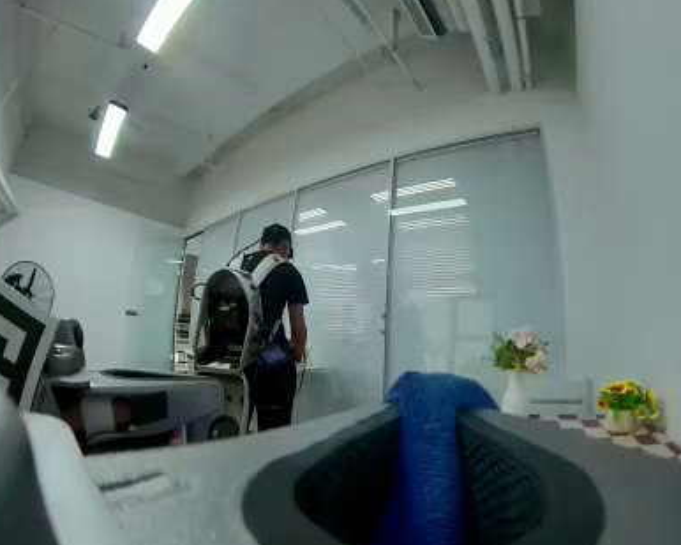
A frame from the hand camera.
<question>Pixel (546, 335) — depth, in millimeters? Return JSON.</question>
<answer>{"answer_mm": 1057}</answer>
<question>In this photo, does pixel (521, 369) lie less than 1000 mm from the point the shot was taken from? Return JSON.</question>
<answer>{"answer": true}</answer>
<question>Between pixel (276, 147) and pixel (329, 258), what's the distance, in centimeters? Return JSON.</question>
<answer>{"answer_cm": 181.8}</answer>
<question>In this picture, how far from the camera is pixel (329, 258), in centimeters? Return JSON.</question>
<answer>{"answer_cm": 217.2}</answer>
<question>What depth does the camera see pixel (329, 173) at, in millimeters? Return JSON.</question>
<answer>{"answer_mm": 2374}</answer>
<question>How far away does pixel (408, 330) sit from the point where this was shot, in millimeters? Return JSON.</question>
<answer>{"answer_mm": 1603}</answer>
